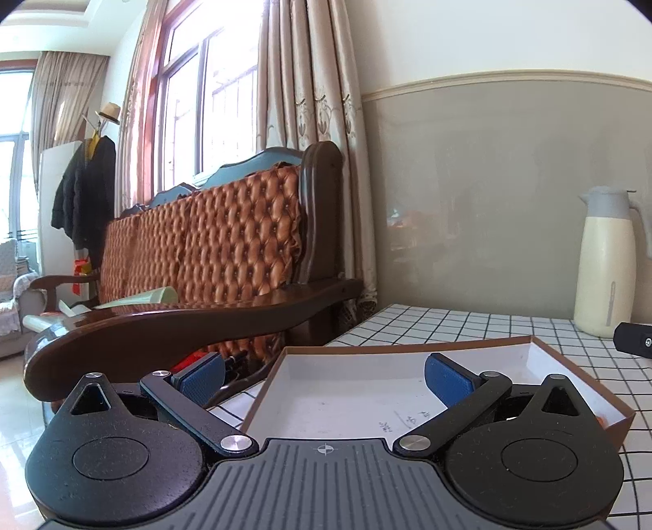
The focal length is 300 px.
lens-to-spot at column 435, row 158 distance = 650 mm
the wooden sofa @ column 212, row 253 z-depth = 807 mm
the shallow cardboard box @ column 408, row 351 distance to camera = 356 mm
direct distance the spot at column 435, row 158–the shallow cardboard box @ column 408, row 351 = 505 mm
